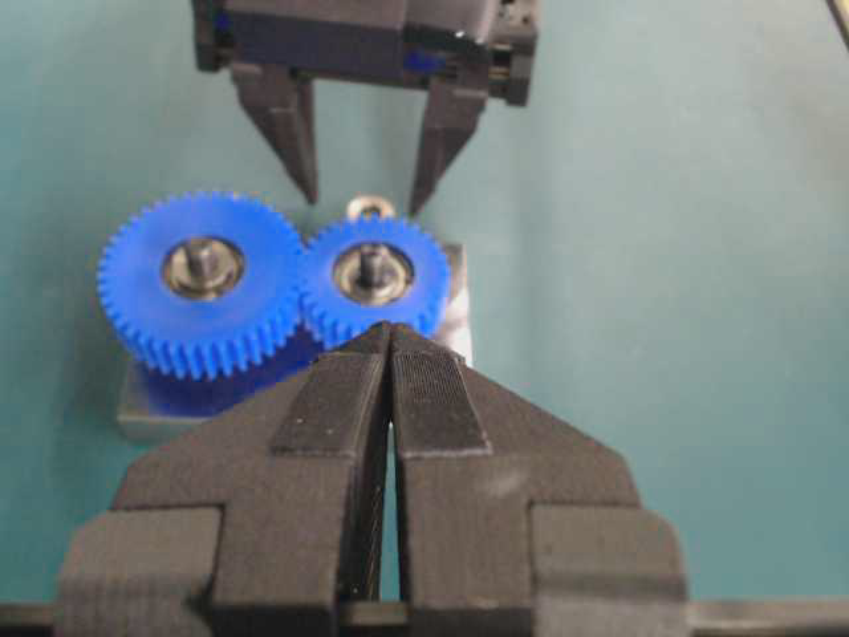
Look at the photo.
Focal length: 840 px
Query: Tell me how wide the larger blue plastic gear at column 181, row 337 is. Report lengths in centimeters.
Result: 7.1 cm.
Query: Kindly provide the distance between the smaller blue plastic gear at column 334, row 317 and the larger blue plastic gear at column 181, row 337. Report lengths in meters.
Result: 0.053 m.
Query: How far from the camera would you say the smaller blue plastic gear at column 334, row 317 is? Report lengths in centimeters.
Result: 30.1 cm.
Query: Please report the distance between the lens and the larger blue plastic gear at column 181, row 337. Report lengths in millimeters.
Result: 290 mm.
